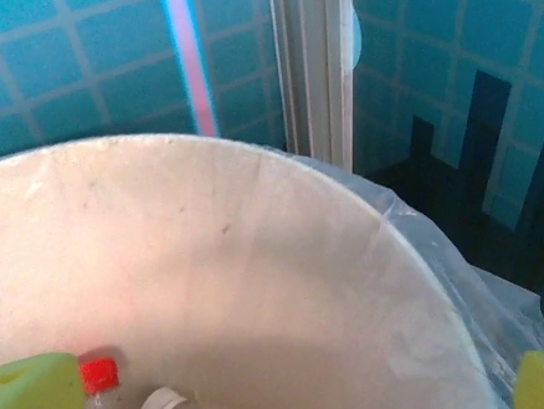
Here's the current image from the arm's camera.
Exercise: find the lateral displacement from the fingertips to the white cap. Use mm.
left 87 millimetres

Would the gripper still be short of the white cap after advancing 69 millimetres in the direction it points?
yes

